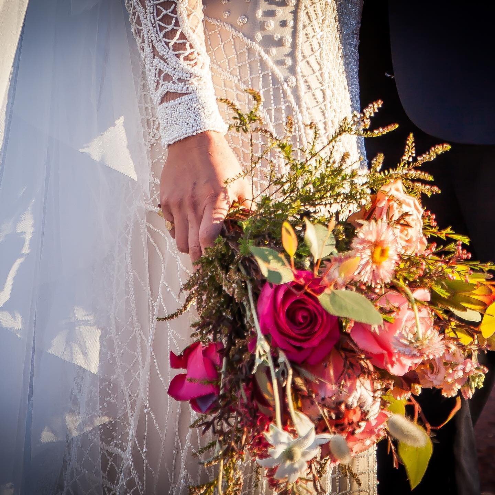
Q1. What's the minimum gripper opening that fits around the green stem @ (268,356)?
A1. Approximately 0.4 centimeters.

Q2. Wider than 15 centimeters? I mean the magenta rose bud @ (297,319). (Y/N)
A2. N

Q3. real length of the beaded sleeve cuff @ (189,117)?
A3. Looks like 8.1 centimeters.

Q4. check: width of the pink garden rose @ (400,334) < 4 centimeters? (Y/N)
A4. N

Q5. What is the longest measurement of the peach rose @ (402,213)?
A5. My estimate is 8.7 centimeters.

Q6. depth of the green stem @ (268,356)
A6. Depth: 55.2 centimeters.

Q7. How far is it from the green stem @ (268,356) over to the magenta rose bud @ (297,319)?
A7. Just about 5.0 centimeters.

